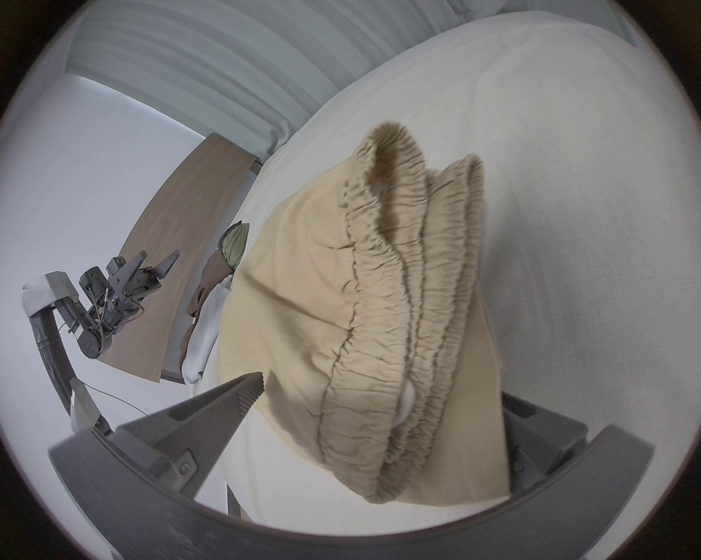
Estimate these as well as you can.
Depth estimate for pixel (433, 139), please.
12.9cm
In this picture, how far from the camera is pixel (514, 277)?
6.8cm
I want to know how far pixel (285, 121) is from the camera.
93.9cm
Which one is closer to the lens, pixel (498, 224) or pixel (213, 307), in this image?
pixel (498, 224)
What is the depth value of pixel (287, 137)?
103.7cm
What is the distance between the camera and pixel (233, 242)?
47.4cm
